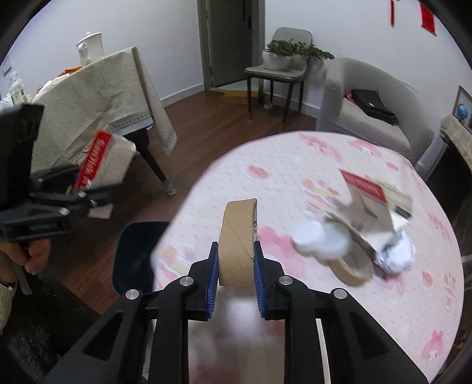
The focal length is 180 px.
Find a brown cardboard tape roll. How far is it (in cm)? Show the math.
Pixel: (238, 234)
Edges: (218, 241), (253, 243)
Span in the image = √((253 − 218)² + (243 − 241)²) = 35 px
Actual span ≈ 2.3 cm
Depth = focal length × actual span / span in the image = 180 × 2.3 / 35 = 11.8 cm
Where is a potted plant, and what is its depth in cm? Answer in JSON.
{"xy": [276, 56], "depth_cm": 96.3}
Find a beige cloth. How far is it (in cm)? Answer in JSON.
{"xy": [112, 95], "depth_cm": 38.6}
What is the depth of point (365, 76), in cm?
81.4
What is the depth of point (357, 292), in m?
0.13
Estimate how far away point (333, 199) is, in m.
0.20
